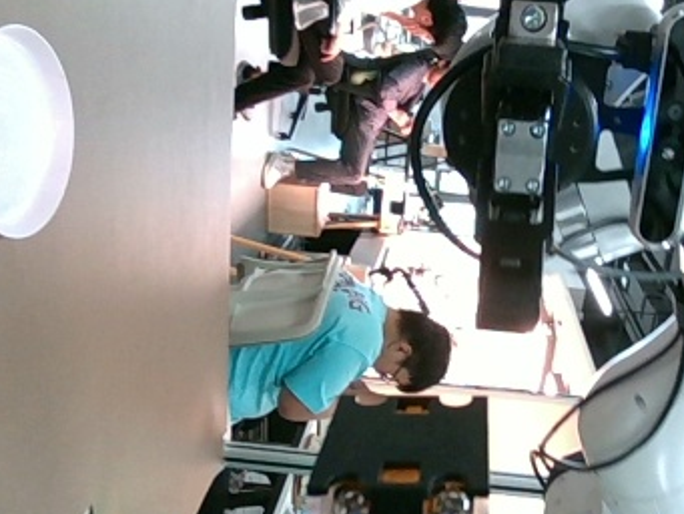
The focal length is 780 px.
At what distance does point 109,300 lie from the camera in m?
1.006

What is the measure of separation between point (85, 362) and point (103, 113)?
287 millimetres

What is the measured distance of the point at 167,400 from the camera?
1.254 meters

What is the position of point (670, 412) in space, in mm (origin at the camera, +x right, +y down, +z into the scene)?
(235, 111, 524)

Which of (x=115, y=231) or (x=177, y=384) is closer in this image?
(x=115, y=231)

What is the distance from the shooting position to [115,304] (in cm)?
102.1

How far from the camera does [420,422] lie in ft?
0.470

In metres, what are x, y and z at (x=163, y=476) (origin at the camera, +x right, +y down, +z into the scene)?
(-0.278, 0.348, 1.267)

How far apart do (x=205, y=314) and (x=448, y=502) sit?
4.279 ft

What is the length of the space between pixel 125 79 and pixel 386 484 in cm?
93.4

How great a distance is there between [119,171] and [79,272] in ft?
0.475

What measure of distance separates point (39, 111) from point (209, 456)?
0.899 meters

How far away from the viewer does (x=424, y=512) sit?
0.120 metres

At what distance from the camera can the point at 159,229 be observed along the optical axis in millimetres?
1145

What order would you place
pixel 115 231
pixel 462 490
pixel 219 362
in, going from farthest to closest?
pixel 219 362 → pixel 115 231 → pixel 462 490

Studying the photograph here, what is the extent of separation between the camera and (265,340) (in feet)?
6.909

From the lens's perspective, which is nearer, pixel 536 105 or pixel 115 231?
pixel 536 105

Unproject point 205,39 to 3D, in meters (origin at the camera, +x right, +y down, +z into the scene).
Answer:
(-0.205, -0.334, 1.259)

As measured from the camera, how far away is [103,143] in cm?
94.7

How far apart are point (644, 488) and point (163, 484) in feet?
2.978

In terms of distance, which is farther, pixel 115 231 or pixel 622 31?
pixel 115 231

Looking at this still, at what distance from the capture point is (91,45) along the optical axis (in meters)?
0.891

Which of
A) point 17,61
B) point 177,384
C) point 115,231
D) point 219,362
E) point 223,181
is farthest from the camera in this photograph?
point 219,362
